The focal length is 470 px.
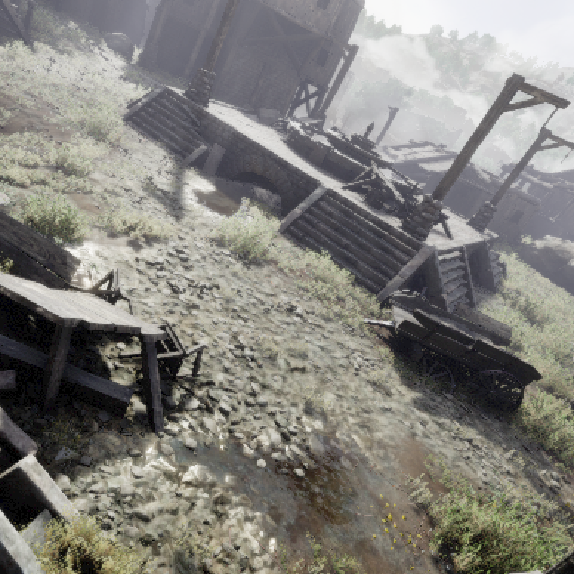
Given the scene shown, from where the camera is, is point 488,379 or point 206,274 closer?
point 206,274

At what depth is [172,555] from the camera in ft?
14.5

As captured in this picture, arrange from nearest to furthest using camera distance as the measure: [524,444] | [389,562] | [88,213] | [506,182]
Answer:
[389,562], [88,213], [524,444], [506,182]

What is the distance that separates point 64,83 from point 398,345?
52.3ft

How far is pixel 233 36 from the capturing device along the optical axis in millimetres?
32507

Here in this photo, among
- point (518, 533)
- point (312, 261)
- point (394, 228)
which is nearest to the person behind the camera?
point (518, 533)

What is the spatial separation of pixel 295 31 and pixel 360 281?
25.0m

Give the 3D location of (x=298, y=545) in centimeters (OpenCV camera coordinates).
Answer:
(9, 286, 529)

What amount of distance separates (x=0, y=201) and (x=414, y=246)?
35.3 ft

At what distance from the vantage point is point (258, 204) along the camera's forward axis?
49.6ft

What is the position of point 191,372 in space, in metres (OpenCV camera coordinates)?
(-1.42, 1.24, 6.76)

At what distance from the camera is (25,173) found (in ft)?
31.4

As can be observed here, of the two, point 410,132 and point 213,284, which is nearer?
point 213,284

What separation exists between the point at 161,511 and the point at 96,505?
69cm

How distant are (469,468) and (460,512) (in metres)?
1.62

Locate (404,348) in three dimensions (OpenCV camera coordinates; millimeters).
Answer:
(2635, 1430, 11528)

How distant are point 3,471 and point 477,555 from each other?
604cm

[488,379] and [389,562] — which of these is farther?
[488,379]

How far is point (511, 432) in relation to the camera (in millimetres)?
10442

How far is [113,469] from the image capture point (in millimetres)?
4823

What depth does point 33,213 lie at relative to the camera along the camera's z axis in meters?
7.87

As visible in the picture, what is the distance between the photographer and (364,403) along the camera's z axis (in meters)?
8.57

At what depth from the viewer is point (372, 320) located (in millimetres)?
11581
